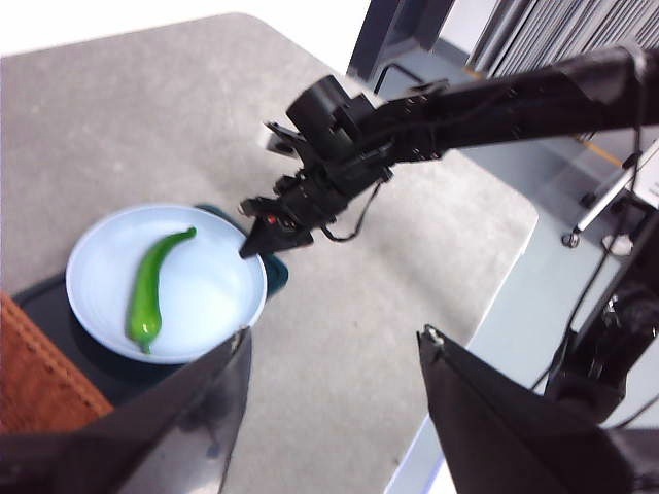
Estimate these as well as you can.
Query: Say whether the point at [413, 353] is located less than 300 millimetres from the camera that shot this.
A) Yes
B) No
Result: B
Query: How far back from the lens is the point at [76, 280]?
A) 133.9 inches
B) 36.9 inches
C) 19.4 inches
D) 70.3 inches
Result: C
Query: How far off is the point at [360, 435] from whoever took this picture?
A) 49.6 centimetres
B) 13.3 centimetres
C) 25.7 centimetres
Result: A
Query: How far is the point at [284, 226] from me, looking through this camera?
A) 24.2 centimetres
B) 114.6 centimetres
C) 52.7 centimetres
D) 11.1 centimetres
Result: C
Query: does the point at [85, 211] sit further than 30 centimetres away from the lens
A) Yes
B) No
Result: A
